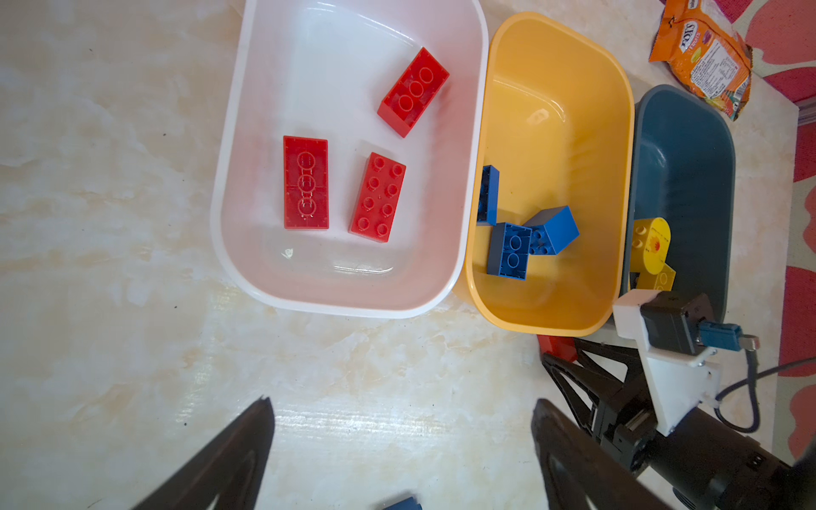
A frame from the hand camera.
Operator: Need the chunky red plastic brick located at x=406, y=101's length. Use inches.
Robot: Approximately 3 inches.
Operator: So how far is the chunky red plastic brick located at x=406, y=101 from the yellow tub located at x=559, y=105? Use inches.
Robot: Around 7 inches.
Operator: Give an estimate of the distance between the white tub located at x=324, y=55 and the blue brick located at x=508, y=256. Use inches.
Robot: Around 9 inches.
